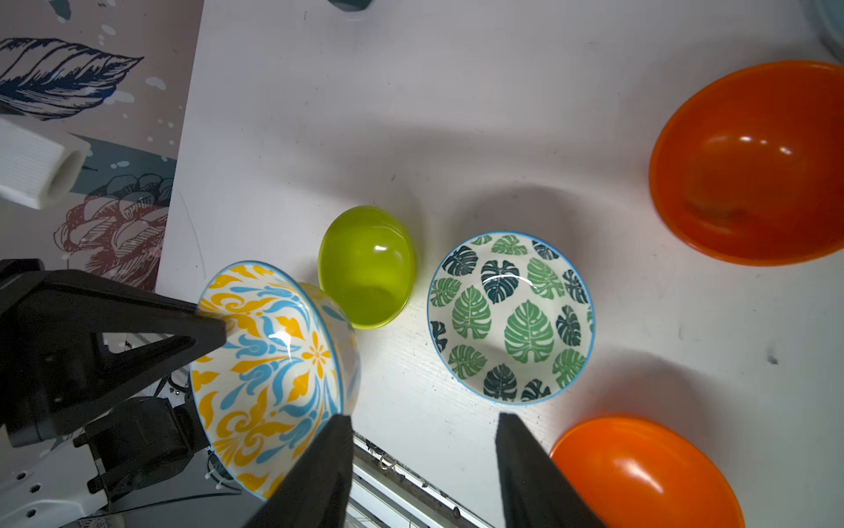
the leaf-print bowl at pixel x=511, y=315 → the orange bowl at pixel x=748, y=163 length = 7.7 inches
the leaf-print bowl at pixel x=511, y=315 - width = 4.7 inches
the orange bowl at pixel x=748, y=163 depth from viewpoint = 8.3 inches
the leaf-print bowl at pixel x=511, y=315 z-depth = 10.1 inches
